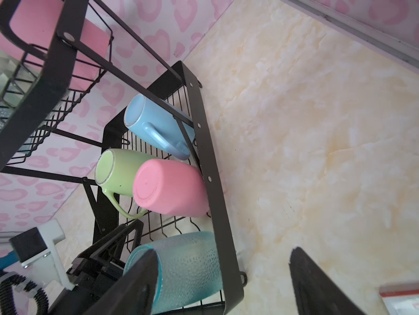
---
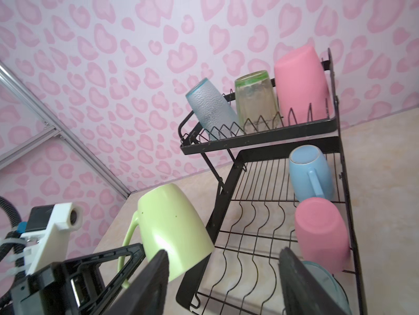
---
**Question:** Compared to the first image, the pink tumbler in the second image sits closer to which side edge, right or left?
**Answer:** right

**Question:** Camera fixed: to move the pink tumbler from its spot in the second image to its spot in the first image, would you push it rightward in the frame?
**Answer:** no

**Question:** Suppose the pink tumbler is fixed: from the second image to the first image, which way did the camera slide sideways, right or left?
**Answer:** right

